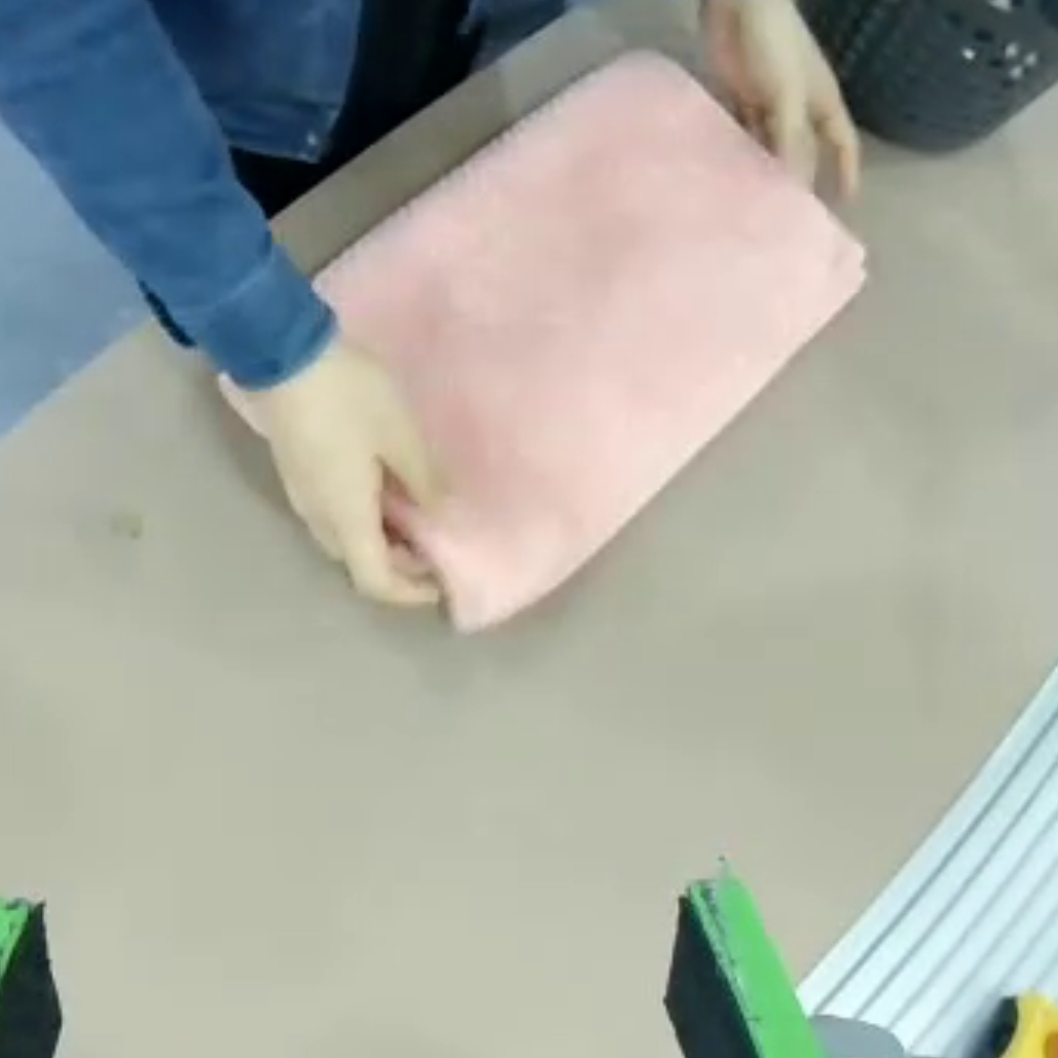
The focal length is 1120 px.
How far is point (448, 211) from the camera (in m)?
0.695
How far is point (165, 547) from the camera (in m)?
0.682
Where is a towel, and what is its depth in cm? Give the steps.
Pixel: (593, 294)
Opposite edges: (432, 185), (684, 465)
Size in pixels = √((684 - 432)² + (465 - 185)²) = 377 px
Physical size ≈ 24.5 cm
Depth = focal length · physical size / size in pixels = 1120 · 24.5 / 377 = 72.8 cm
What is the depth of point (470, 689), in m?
0.675
